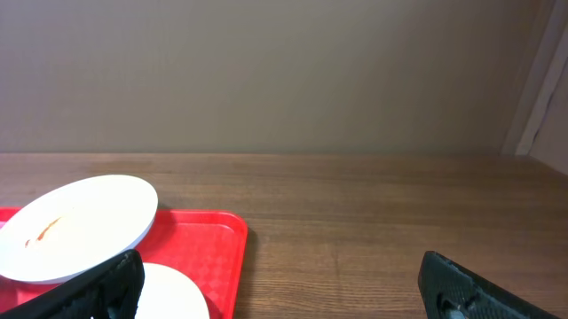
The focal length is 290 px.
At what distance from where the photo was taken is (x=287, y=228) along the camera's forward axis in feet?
1.316

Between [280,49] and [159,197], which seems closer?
[159,197]

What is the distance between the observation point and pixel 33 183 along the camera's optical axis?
509 mm

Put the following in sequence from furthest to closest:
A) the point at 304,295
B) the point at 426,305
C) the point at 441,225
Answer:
the point at 441,225
the point at 304,295
the point at 426,305

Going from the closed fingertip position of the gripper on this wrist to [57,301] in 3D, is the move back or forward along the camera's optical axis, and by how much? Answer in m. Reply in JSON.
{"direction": "back", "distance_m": 0.034}

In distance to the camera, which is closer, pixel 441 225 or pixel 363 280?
pixel 363 280

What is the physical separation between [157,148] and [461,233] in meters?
0.586

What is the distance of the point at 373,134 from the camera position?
2.014ft

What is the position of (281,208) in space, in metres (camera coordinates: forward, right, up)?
(0.444, 0.001, -0.078)

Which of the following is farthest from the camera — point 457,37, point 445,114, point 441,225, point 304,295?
point 445,114

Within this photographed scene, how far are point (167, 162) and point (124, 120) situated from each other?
13.4 cm

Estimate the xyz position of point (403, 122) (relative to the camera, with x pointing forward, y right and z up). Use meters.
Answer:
(0.602, 0.256, 0.075)

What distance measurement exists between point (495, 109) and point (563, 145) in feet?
0.442

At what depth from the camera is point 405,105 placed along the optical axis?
1.919ft

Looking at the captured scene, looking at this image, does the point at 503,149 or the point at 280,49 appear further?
the point at 503,149

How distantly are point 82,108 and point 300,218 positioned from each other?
1.689ft

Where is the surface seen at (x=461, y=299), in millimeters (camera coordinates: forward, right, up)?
(73, 46, -36)

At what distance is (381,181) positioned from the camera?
0.520 metres

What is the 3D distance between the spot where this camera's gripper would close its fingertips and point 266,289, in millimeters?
238

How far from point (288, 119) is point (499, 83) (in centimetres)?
42.2

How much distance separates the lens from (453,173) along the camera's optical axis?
550 mm

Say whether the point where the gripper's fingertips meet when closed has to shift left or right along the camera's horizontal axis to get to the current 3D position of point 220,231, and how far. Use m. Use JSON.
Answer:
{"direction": "left", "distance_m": 0.082}

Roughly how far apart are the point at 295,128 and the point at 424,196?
279 mm

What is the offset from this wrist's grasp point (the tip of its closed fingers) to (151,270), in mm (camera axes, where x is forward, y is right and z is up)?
(210, -138, -85)

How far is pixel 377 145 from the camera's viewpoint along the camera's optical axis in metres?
0.625

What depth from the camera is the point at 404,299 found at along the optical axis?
0.296 m

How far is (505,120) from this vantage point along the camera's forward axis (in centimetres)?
59.7
